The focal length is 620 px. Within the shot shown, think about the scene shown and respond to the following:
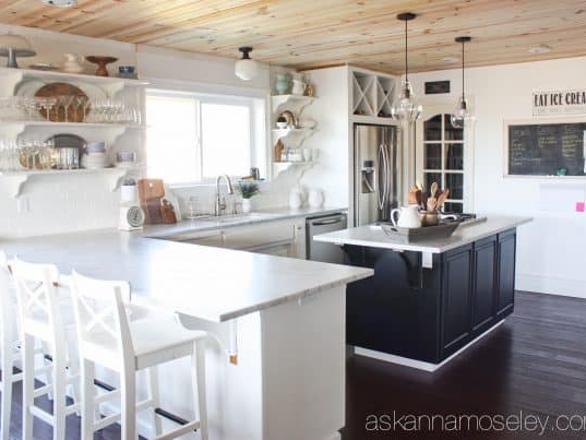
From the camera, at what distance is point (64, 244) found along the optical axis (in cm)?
378

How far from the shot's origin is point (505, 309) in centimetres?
489

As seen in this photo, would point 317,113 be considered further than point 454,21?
Yes

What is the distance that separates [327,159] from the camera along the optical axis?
20.4ft

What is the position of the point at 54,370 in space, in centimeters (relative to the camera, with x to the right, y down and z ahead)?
(-105, 66, 270)

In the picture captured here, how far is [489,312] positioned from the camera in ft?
15.0

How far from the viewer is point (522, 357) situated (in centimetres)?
417

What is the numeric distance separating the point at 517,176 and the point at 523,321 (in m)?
1.67

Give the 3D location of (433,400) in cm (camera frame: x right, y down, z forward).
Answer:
(79, 102, 348)

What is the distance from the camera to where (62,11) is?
3641 mm

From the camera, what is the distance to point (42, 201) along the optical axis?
4.21 meters

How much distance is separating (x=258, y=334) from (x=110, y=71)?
9.56ft

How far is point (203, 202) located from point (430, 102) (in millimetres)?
2753

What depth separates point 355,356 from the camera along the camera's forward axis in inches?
166

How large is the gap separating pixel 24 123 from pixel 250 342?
7.77 ft

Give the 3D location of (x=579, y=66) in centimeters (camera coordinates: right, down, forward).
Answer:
(263, -141, 569)

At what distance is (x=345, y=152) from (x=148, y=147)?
1.98 m

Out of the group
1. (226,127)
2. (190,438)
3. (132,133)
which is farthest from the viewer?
(226,127)

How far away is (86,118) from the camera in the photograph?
4.33 m

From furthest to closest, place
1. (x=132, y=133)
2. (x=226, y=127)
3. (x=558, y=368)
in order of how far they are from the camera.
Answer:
(x=226, y=127)
(x=132, y=133)
(x=558, y=368)

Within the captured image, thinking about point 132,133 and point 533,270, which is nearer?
point 132,133

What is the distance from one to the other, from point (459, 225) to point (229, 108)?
2460 mm
